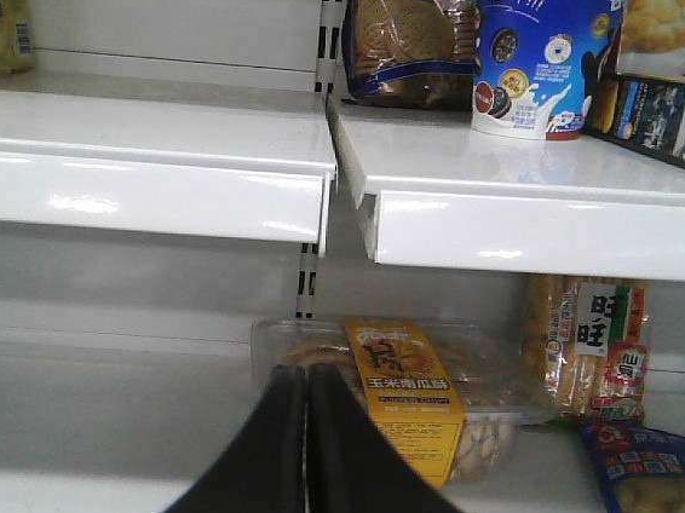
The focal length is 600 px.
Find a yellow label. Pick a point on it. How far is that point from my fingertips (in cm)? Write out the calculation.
Where the fingertips would meet: at (304, 409), depth: about 12.0 cm
Yellow label: at (415, 405), depth: about 45.3 cm
Forward = object depth - fingertip depth = 45.3 - 12.0 = 33.3 cm
Right of the fingertips: about 8.4 cm
Down from the fingertips: about 8.0 cm
Total distance = sqrt(forward^2 + right^2 + down^2) = sqrt(33.3^2 + 8.4^2 + 8.0^2) = 35.3 cm
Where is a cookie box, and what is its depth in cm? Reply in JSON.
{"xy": [504, 398], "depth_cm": 47.7}
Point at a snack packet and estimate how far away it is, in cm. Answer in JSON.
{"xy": [643, 465], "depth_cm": 49.8}
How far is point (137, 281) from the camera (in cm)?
65.6
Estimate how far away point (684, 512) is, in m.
0.45
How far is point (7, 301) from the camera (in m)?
0.67
